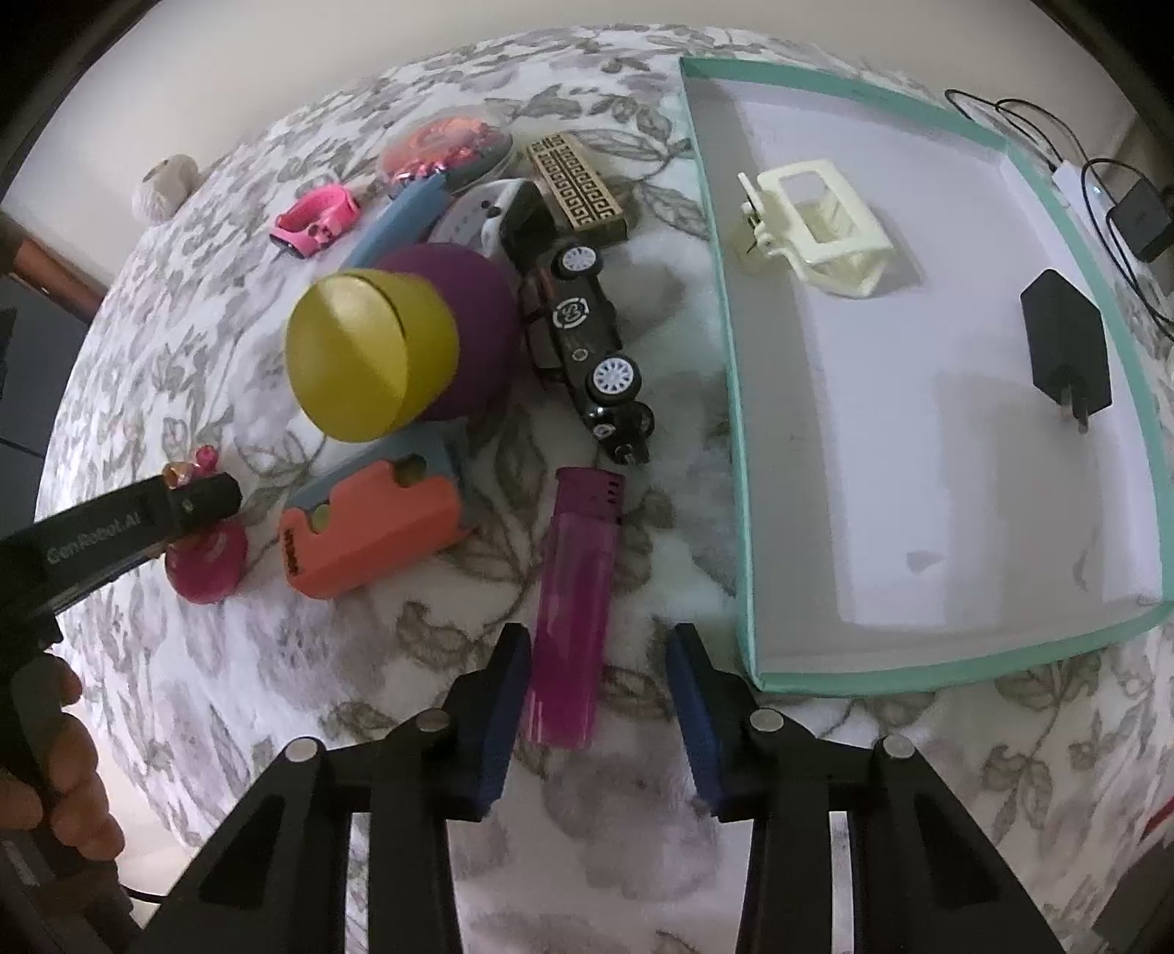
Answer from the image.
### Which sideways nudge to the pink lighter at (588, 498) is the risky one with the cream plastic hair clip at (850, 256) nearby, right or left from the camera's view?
right

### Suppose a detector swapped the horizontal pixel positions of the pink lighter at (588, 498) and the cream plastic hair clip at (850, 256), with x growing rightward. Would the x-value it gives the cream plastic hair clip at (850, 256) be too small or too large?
too small

